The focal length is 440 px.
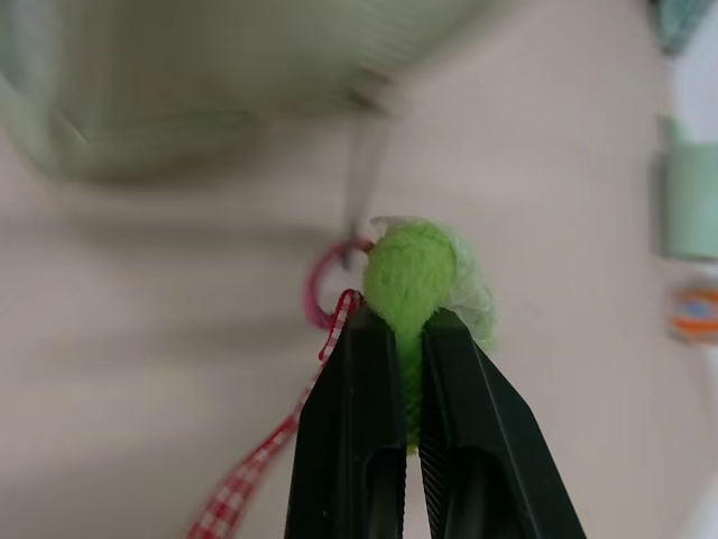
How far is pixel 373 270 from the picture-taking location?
0.270 ft

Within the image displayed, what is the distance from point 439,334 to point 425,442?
1.8 centimetres

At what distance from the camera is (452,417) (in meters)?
0.06

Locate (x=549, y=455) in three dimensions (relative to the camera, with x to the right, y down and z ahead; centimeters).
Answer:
(2.8, 2.7, 6.3)

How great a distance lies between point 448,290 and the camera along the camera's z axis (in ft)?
0.29

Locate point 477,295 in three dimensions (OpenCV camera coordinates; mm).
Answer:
(27, 6, 98)

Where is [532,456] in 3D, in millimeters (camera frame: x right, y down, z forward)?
(25, 26, 62)

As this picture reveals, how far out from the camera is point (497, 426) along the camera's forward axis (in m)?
0.06

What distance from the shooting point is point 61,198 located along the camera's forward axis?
0.431 ft

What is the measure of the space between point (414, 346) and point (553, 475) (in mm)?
29

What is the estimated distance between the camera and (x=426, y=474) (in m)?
0.07

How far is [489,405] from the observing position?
66mm

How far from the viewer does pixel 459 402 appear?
0.07 meters

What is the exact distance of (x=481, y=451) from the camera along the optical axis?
0.198 ft
